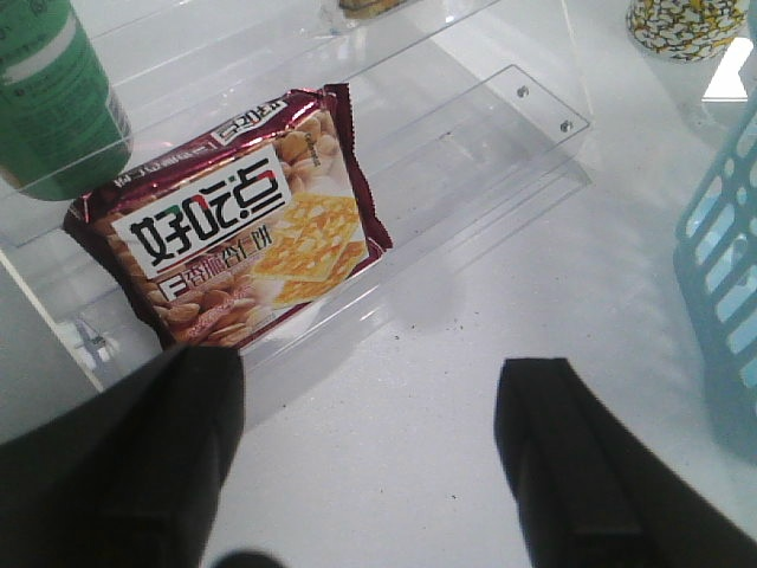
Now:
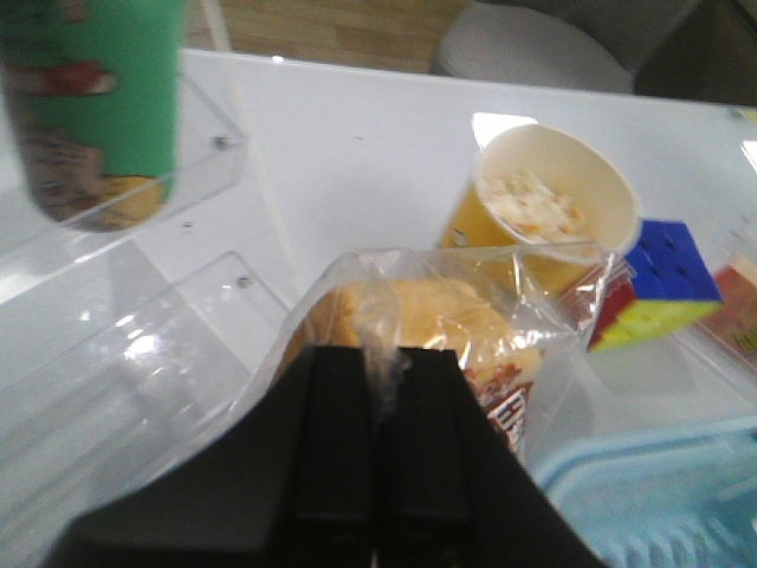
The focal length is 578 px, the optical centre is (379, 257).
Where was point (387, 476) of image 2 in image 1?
on the gripper
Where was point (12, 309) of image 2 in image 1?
[271, 23]
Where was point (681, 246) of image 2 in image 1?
out of view
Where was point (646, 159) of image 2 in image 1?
out of view
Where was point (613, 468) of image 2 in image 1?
out of view
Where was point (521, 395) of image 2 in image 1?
out of view
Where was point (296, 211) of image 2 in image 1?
out of view
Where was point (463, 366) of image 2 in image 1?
out of view
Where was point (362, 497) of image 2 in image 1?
on the gripper
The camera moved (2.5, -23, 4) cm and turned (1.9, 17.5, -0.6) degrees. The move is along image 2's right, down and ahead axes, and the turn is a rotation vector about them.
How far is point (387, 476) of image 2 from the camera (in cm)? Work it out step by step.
Match in image 1: it moves with the camera, so can't triangulate
Depth ≈ 8.1 cm
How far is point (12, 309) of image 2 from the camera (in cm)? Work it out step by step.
Match in image 1: (271, 23)
Lens distortion: small
Corrected for the turn = (271, 23) rotated by (-1.9, -17.5, 0.6) degrees = (76, 18)
Disparity in y = 18 − 309 = -291 px
Pixels from centre = 18 − 257 = -239 px
Depth = (focal length × move down − pixels from centre × move ahead) / disparity = (578 × (-23) − (-239) × 4) / (-291) = (-13294 − (-956)) / (-291) = -12338 / (-291) = 42.4 cm
